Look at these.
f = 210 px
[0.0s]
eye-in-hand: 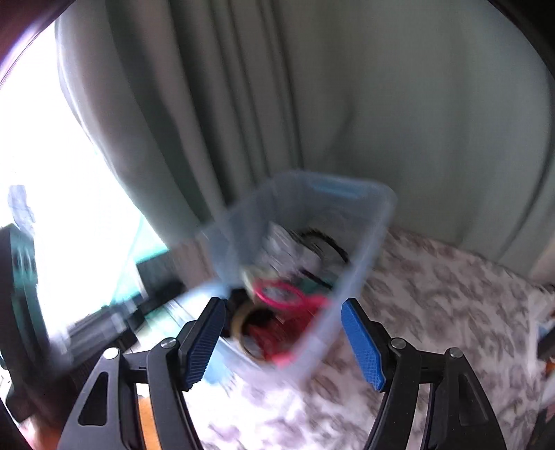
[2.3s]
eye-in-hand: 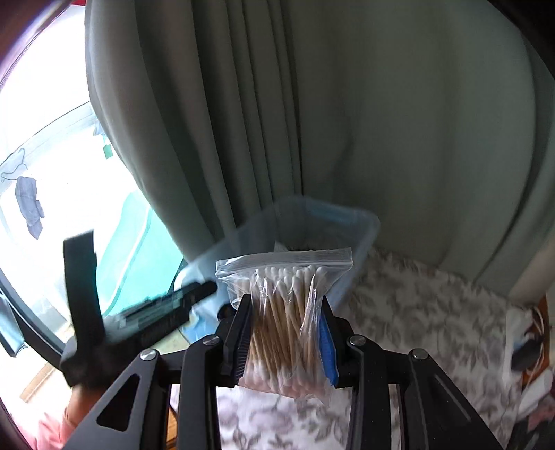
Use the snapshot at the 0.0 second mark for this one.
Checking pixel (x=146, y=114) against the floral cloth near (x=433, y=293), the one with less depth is pixel (x=146, y=114).
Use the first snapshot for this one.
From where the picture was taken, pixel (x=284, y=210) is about 39.9 centimetres away.
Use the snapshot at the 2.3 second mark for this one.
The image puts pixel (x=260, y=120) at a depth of 32.5 centimetres.
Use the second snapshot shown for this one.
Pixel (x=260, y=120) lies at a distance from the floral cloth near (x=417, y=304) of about 44.6 centimetres.
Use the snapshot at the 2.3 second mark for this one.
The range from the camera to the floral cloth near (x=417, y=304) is 33.2 centimetres.
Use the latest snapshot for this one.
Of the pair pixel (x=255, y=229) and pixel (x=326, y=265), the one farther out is pixel (x=255, y=229).
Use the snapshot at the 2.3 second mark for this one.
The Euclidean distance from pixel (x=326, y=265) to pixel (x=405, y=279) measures 35.9 centimetres.
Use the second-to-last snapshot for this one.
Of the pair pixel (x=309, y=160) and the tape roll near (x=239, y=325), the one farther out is pixel (x=309, y=160).
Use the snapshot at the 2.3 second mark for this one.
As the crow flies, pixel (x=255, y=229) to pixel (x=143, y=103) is 28.7 centimetres.
